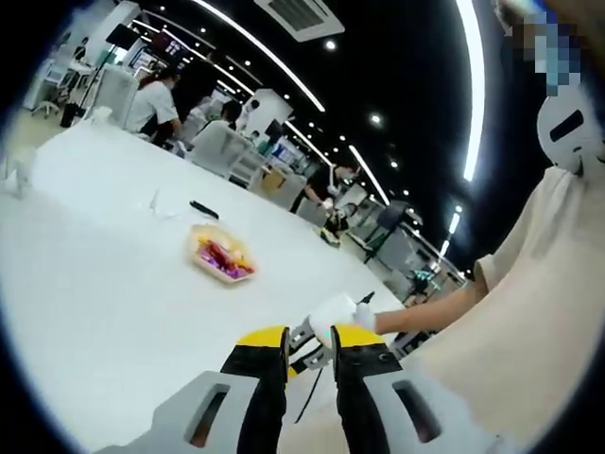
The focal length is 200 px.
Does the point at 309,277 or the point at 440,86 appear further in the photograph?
the point at 440,86

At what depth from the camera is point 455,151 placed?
2.389m

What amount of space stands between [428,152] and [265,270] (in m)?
3.735

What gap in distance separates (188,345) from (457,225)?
5172mm

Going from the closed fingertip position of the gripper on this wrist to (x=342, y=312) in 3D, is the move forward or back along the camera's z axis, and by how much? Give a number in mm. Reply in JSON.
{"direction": "forward", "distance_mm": 109}

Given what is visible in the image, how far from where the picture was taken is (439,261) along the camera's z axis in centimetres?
470.9

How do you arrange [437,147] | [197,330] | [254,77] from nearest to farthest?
[197,330] → [437,147] → [254,77]

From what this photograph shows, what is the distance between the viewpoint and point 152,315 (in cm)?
23.1

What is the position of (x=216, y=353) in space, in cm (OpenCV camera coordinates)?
(-15.3, 20.5, 26.7)

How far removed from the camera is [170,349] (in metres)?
0.210

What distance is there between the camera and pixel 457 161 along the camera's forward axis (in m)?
2.527

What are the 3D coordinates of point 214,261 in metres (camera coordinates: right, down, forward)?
(-0.216, 0.071, 0.429)

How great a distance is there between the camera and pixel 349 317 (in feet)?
0.746

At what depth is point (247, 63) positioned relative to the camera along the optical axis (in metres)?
3.770

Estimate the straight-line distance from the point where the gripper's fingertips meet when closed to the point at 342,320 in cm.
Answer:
12.6

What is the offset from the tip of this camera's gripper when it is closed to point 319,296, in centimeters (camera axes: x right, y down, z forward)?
(4.8, 19.1, 59.2)

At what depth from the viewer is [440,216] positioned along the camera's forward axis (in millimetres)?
4427

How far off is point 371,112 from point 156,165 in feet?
12.615

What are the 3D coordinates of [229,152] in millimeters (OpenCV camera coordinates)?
(-706, -714, 1632)

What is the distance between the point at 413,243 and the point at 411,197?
1333 mm

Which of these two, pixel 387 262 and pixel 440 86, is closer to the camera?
pixel 440 86

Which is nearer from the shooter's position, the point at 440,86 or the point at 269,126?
the point at 440,86

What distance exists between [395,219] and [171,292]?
211.1 cm

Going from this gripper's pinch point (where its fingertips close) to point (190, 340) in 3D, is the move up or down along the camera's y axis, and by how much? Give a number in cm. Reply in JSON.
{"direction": "down", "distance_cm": 12.9}

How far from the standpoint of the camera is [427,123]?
7.819 feet

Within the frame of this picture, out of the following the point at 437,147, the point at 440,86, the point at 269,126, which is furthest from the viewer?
the point at 269,126

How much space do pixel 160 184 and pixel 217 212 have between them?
250 millimetres
